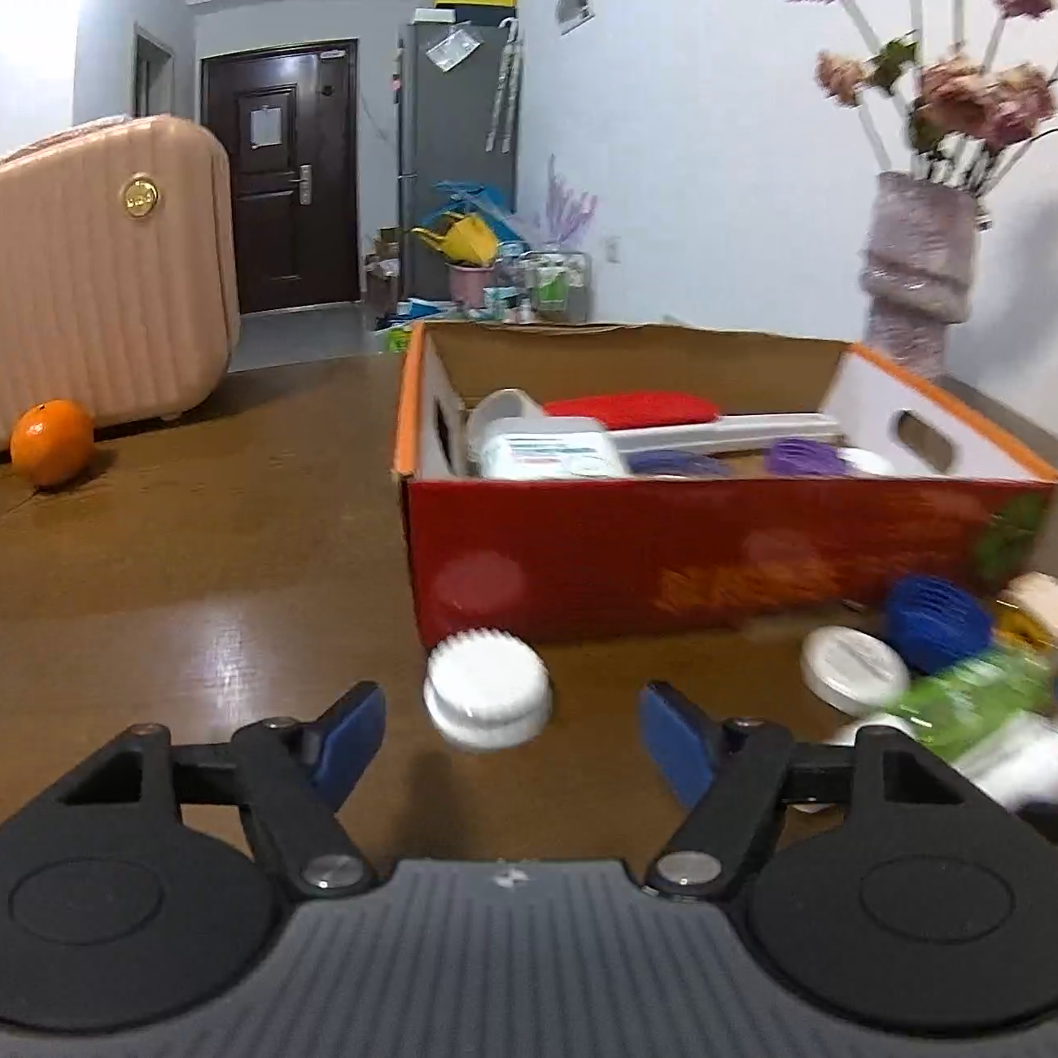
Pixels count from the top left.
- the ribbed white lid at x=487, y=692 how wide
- around 0.041 m
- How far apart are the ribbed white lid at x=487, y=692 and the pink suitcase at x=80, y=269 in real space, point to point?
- around 0.408 m
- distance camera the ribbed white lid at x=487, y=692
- around 0.188 m
